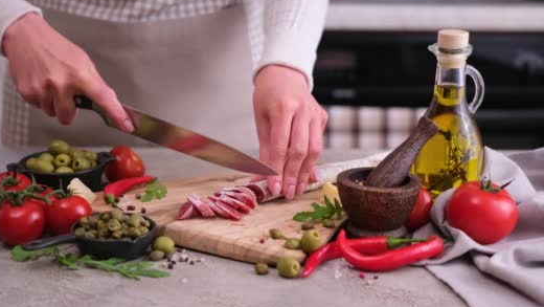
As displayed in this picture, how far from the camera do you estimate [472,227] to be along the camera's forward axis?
1198mm

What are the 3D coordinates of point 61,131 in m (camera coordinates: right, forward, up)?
(-0.54, 1.97, 0.06)

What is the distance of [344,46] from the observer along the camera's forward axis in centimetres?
288

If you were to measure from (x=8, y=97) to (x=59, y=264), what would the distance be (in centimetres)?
94

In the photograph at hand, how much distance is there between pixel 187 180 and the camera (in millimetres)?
1553

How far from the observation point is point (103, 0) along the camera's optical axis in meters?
1.85

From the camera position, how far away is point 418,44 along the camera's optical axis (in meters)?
2.85

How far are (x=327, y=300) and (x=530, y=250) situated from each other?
0.31 m

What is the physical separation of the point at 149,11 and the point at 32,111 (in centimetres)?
41

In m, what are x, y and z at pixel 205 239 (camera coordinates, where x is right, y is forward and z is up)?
(-0.11, 1.23, -0.14)

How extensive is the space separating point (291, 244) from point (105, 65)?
928 mm

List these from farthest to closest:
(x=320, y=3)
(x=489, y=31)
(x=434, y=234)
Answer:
(x=489, y=31) → (x=320, y=3) → (x=434, y=234)

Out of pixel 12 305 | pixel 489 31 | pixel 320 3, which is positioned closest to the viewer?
pixel 12 305

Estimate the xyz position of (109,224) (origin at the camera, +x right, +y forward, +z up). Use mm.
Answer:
(-247, 1177, -108)

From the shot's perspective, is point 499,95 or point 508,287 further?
point 499,95

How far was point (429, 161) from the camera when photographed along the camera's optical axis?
1326mm

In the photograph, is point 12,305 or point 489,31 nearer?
point 12,305

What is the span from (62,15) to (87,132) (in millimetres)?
295

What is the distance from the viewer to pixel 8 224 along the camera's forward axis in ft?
3.98

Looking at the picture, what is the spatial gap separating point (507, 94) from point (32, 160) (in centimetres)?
196

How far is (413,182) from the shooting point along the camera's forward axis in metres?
1.21

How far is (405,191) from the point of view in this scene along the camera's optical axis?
117 cm

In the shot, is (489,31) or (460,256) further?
(489,31)
